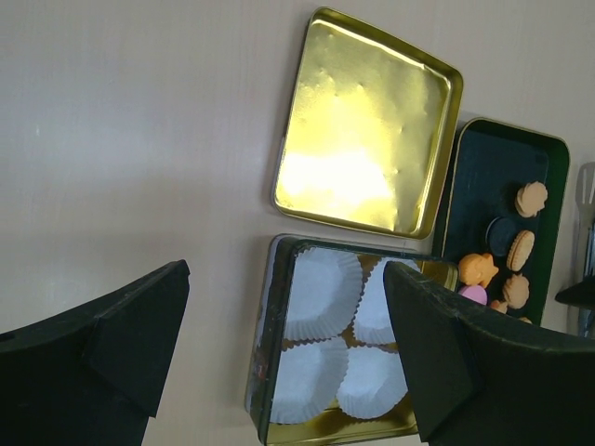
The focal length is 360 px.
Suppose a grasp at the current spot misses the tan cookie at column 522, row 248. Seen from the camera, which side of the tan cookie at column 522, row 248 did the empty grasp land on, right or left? left
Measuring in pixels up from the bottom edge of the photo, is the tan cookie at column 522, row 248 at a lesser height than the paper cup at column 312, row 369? no
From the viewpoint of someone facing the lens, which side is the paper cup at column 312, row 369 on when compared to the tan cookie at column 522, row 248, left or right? right
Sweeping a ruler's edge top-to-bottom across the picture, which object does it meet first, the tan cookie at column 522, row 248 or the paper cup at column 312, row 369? the tan cookie
